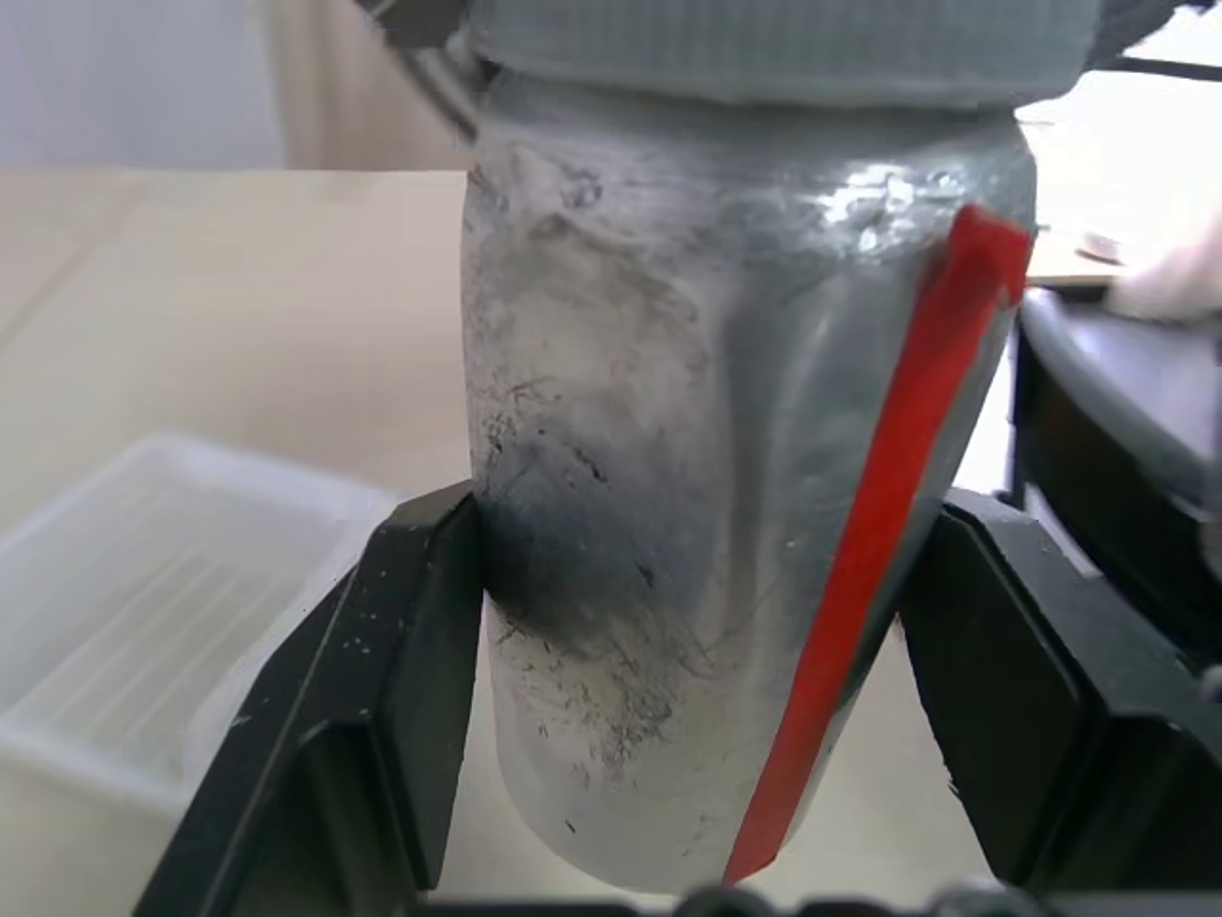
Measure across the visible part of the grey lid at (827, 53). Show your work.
True span: about 4.7 cm
Edge pixels: (485, 53), (1087, 53)
Span in the image = 1087 - 485 = 602 px
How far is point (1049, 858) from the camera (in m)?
0.07
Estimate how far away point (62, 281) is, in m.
0.45
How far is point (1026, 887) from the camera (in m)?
0.07
